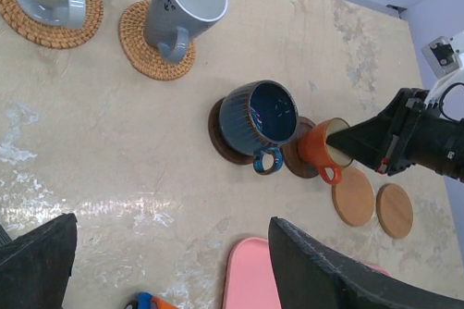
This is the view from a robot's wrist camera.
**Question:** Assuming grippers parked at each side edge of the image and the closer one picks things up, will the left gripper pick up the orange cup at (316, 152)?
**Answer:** no

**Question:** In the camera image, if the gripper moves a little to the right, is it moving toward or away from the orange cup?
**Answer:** toward

